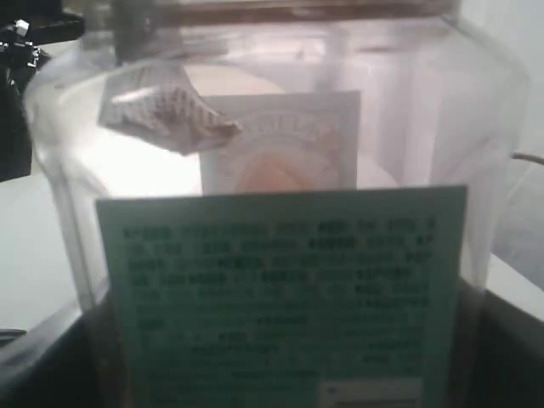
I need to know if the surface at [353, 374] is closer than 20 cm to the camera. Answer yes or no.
Yes
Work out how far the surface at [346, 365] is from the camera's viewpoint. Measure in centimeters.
6.2 cm
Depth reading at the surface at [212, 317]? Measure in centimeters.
6.0 cm
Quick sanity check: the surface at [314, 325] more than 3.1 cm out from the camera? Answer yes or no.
Yes
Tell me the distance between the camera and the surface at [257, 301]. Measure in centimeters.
5.9 cm
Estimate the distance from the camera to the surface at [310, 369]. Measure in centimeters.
6.2 cm
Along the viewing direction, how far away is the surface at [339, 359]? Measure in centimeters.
6.2 cm
